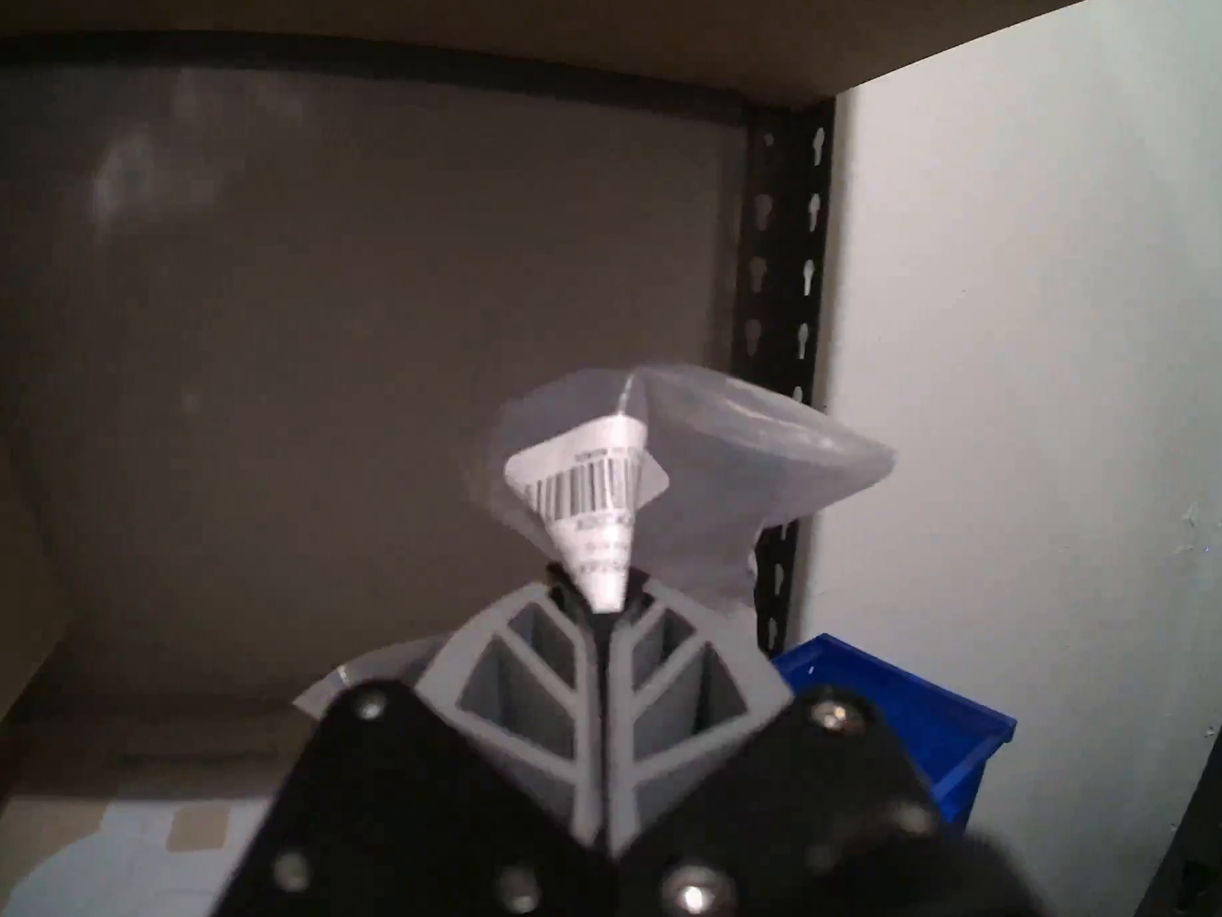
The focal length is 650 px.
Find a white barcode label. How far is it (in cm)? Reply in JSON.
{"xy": [587, 493], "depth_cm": 11.7}
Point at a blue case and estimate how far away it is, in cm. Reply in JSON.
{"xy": [912, 705], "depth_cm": 29.2}
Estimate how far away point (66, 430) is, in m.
0.301
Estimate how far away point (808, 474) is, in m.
0.134
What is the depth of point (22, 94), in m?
0.262
